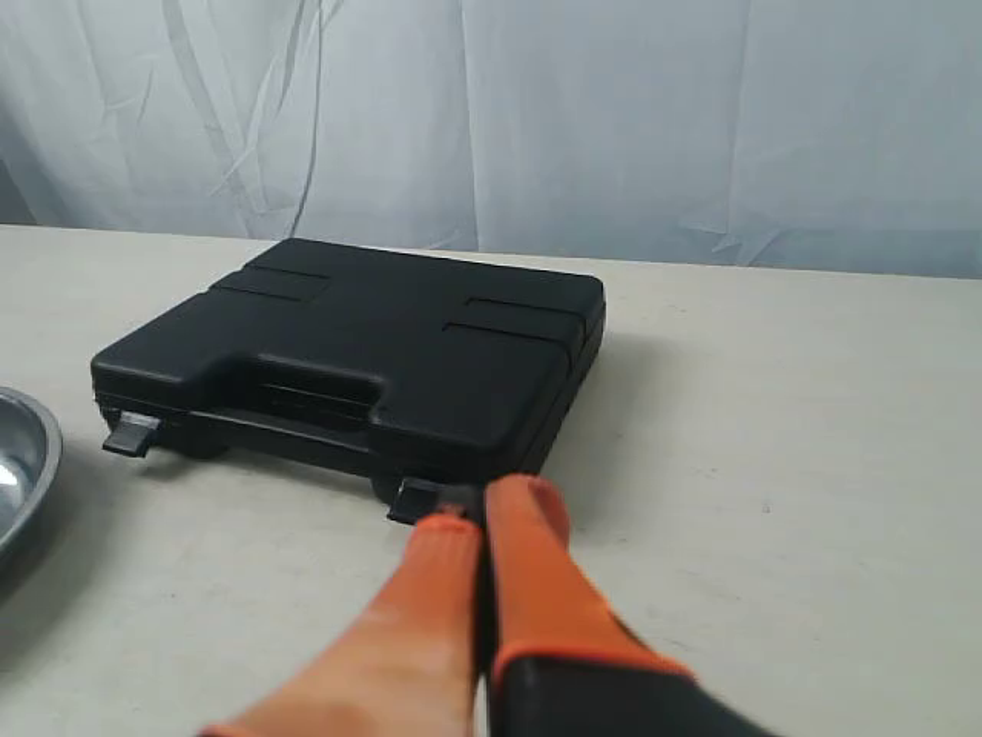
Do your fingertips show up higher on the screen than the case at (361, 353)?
No.
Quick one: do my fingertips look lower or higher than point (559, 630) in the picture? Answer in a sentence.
The fingertips are higher in the picture.
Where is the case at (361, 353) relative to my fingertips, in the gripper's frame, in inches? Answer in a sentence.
The fingertips will meet the case at (361, 353) after a gripper-frame move of 2.8 in left, 3.7 in down and 12.6 in forward.
